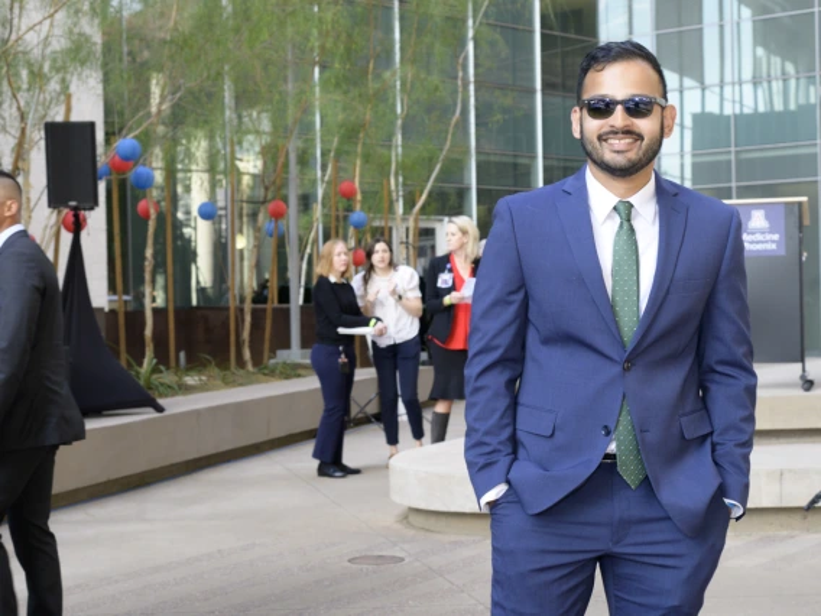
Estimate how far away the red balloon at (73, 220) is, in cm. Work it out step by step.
Endpoints: (61, 222), (87, 222)
Physical span ≈ 25.1 cm
Span in pixels = 87 − 61 = 26 px
Focal length ≈ 1350 px
Distance from the camera = focal length × physical span / span in pixels = 1350 × 25.1 / 26 = 1303.3 cm
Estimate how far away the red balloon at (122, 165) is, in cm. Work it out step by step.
Endpoints: (109, 159), (131, 169)
Physical span ≈ 23.6 cm
Span in pixels = √((131 − 109)² + (169 − 159)²) = 24 px
Distance from the camera = focal length × physical span / span in pixels = 1350 × 23.6 / 24 = 1327.5 cm
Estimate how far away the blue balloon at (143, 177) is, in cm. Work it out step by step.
Endpoints: (142, 164), (142, 190)
Physical span ≈ 26.1 cm
Span in pixels = 190 − 164 = 26 px
Distance from the camera = focal length × physical span / span in pixels = 1350 × 26.1 / 26 = 1355.2 cm
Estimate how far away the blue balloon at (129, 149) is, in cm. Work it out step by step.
Endpoints: (114, 149), (141, 149)
Physical span ≈ 25.2 cm
Span in pixels = 141 − 114 = 27 px
Distance from the camera = focal length × physical span / span in pixels = 1350 × 25.2 / 27 = 1260.0 cm
